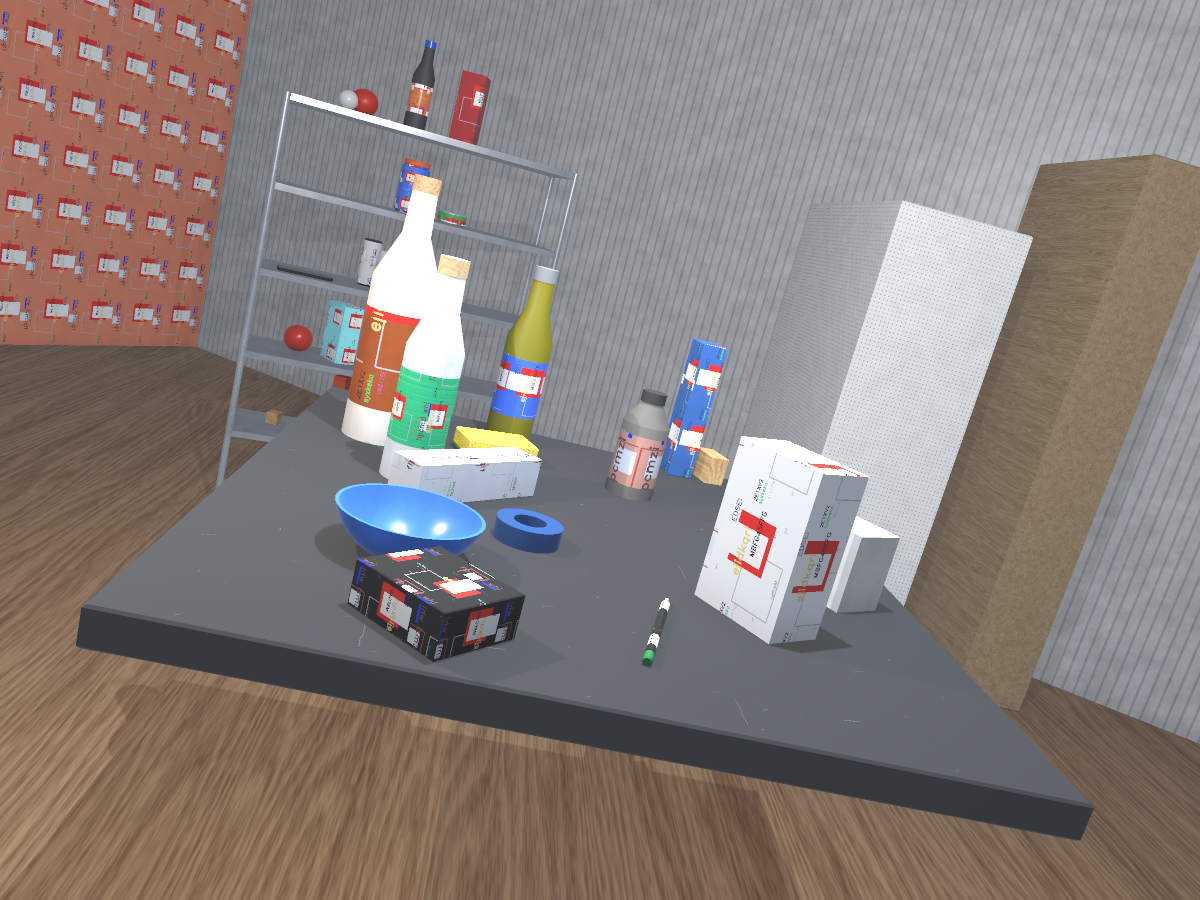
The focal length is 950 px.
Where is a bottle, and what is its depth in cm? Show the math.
Position in the image: (430, 369)
Edge pixels: (402, 363), (459, 376)
Apparent size = √((459 - 402)² + (376 - 363)²) = 58 px
Actual size ≈ 5.7 cm
Distance from the camera = focal length × actual size / apparent size = 950 × 5.7 / 58 = 93.4 cm
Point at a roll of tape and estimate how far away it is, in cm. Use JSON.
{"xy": [527, 530], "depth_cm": 86.8}
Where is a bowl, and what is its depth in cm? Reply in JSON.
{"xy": [406, 519], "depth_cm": 82.9}
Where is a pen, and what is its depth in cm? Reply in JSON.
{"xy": [656, 633], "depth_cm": 74.3}
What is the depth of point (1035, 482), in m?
2.636
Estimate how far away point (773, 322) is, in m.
3.405
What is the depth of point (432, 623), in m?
0.621
